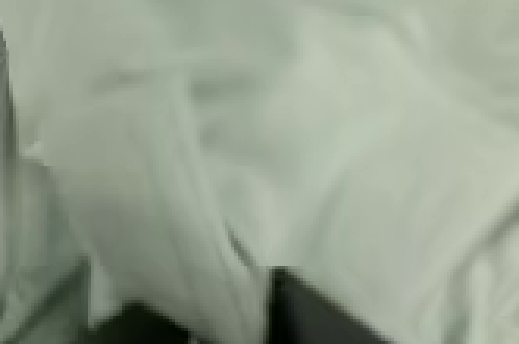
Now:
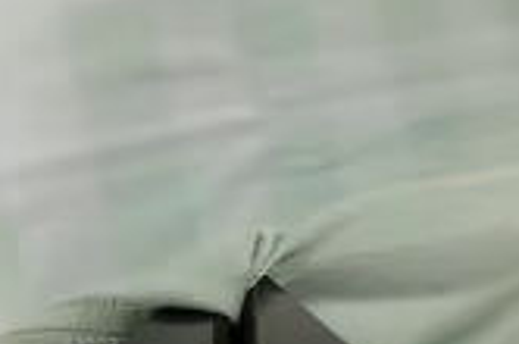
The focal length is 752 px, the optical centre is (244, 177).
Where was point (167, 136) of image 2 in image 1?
out of view
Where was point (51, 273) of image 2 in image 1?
out of view
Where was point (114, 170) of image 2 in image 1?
out of view
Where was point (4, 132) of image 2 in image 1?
out of view
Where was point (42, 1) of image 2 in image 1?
out of view
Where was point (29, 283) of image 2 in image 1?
out of view
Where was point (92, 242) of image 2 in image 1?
out of view
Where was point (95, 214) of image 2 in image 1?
out of view
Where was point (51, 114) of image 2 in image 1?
out of view
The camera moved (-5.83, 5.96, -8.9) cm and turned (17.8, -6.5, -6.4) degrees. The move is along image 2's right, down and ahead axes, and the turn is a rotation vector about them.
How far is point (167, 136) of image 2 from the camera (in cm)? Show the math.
In image 1: out of view, so can't triangulate
Depth by eye ≈ 33.7 cm
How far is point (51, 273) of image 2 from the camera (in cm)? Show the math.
In image 1: out of view, so can't triangulate
Depth by eye ≈ 31.4 cm
